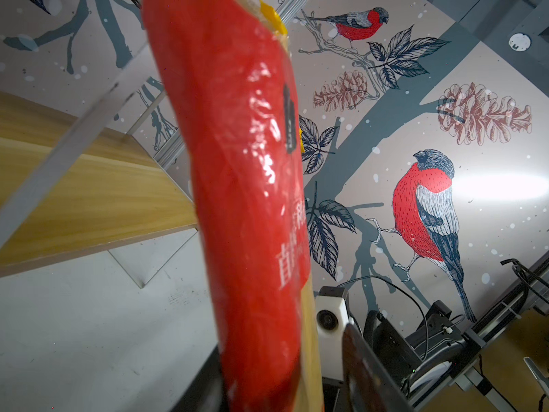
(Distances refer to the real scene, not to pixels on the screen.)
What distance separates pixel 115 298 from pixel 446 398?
81.5 cm

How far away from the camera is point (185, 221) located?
34.8cm

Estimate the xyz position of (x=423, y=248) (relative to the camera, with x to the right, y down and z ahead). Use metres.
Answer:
(0.428, 0.112, 0.635)

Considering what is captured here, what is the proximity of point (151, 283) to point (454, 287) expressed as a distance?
0.755m

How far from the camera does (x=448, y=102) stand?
61.7 cm

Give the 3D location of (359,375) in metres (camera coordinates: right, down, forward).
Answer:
(0.027, 0.050, 0.072)

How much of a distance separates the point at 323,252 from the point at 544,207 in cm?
60.0

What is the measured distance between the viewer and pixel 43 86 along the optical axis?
487 millimetres

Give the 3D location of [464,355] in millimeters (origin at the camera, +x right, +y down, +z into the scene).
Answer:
(337, 246, 392)

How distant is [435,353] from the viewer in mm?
358

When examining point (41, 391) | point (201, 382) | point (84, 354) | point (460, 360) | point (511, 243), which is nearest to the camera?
point (201, 382)

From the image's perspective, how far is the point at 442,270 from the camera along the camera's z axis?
625 mm

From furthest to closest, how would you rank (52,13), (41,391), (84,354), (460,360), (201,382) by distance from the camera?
(52,13), (460,360), (84,354), (41,391), (201,382)

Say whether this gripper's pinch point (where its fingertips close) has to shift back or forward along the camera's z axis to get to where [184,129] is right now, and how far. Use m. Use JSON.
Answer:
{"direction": "back", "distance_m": 0.037}

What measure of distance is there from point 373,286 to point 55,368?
0.665 meters

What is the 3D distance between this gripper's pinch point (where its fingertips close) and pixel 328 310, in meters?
0.145

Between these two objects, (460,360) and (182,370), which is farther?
(460,360)

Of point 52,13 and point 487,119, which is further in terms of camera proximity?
point 487,119

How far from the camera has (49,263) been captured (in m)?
0.173

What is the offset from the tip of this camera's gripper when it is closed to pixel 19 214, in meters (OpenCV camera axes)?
(-0.129, -0.045, 0.026)

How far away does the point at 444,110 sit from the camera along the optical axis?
620 millimetres

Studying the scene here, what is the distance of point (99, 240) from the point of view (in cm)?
20.7

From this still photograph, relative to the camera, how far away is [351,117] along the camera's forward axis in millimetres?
682

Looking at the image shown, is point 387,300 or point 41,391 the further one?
point 387,300

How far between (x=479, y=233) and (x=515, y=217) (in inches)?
3.87

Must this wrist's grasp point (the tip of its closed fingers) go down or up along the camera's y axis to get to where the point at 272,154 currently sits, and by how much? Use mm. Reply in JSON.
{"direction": "up", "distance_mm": 61}

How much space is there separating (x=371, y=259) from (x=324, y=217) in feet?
0.593
